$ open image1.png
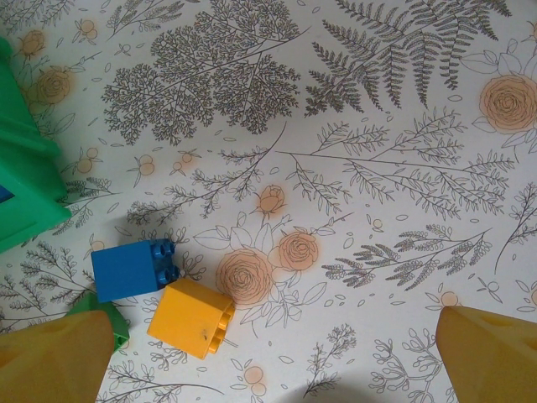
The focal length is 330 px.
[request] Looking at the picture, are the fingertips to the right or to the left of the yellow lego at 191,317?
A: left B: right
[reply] B
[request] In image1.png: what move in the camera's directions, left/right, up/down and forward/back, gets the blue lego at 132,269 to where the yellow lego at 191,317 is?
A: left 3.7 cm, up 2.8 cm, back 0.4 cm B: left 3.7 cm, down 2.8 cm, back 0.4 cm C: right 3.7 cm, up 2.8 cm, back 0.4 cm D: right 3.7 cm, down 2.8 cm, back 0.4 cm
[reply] D
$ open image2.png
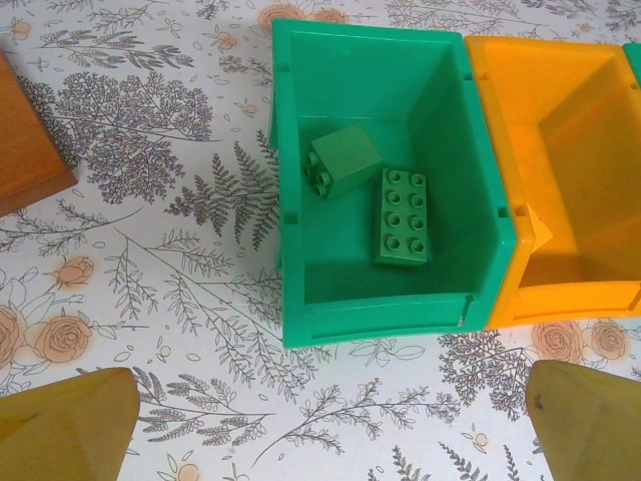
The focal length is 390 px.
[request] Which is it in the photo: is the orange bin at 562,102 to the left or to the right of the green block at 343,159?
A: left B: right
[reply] B
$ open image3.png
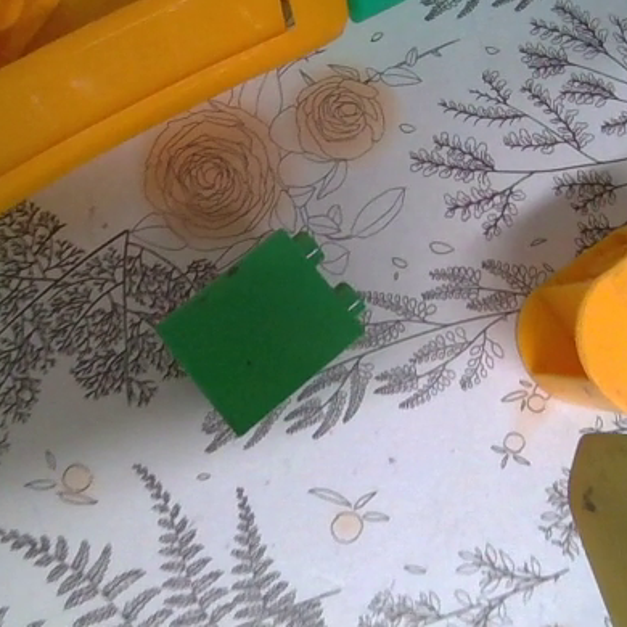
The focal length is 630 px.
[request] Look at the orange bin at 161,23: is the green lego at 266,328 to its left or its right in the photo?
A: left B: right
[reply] B
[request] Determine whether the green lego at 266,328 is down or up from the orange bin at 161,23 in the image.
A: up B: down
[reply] B
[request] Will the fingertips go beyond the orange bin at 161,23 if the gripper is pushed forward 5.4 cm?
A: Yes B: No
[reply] B
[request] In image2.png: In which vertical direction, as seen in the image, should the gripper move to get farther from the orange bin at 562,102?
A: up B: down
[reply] B
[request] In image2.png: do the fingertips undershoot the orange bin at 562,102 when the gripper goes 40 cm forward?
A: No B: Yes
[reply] A
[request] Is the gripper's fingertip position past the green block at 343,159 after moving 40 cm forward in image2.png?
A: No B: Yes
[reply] B
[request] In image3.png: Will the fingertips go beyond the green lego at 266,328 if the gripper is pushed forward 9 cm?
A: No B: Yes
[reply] B
